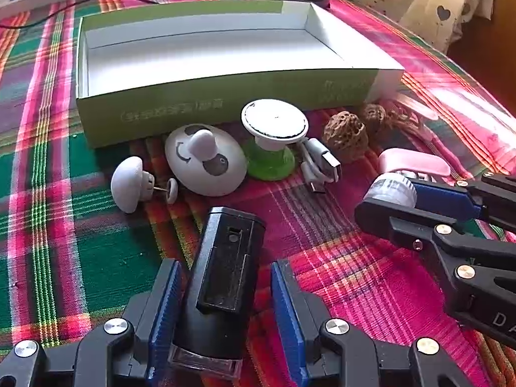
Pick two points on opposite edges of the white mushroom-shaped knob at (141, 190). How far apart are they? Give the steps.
Physical size ≈ 2.0 cm
Opposite edges: (128, 212), (152, 174)
Size in pixels = √((152 - 128)² + (212 - 174)²) = 45 px
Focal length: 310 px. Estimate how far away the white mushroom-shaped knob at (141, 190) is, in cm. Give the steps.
Distance = focal length · physical size / size in pixels = 310 · 2.0 / 45 = 13.8 cm
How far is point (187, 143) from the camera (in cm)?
14.4
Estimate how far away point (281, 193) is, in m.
0.16
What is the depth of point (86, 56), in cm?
21.6
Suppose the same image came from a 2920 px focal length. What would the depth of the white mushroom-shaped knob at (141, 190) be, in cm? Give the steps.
Distance = focal length · physical size / size in pixels = 2920 · 2.0 / 45 = 129.8 cm
